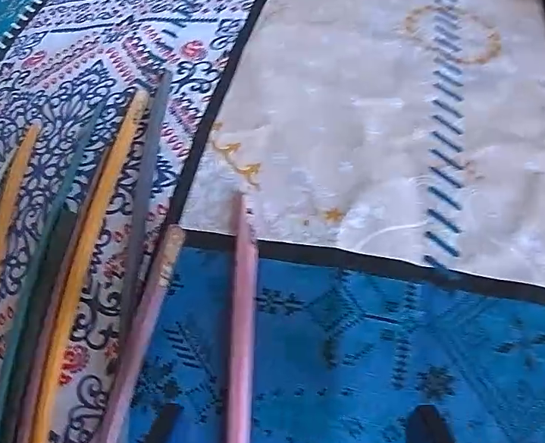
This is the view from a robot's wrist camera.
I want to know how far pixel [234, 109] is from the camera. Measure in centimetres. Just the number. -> 20.9
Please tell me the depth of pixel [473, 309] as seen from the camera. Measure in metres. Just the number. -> 0.152
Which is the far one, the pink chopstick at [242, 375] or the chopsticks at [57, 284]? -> chopsticks
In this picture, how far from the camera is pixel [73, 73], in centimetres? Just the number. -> 24.1
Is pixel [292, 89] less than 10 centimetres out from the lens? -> No
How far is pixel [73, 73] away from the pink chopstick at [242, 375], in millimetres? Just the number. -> 196
